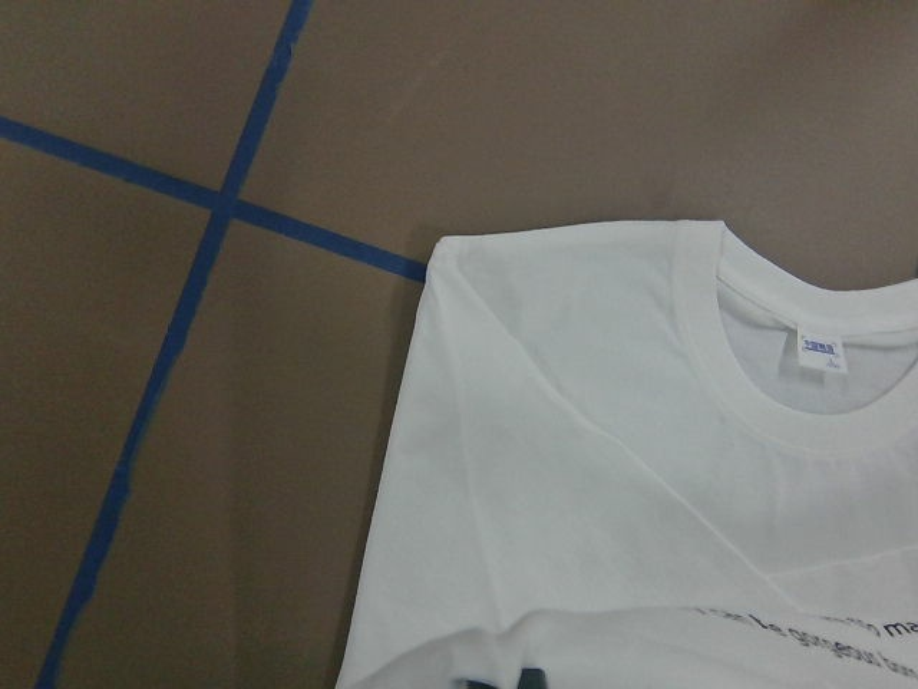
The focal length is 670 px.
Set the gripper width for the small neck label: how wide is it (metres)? Approx. 0.02 m
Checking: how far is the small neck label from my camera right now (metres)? Approx. 0.38 m
